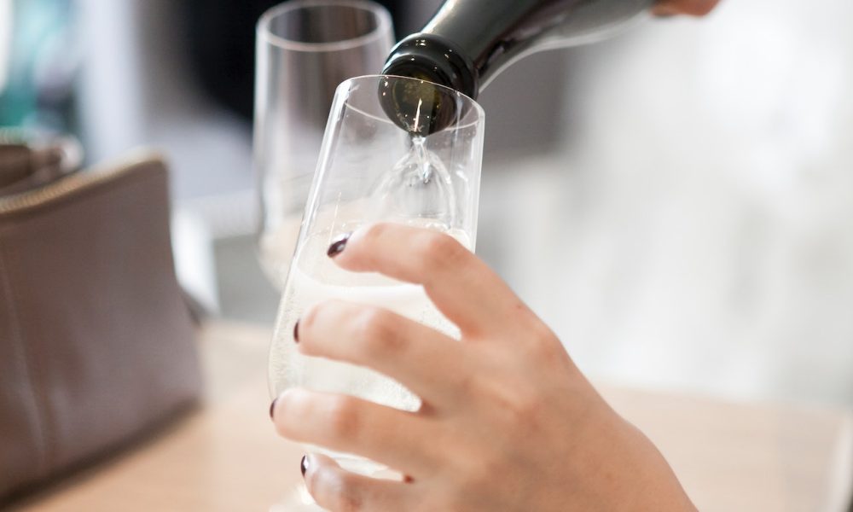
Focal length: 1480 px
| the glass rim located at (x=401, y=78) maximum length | 52 mm |
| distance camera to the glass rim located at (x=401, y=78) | 512 mm |
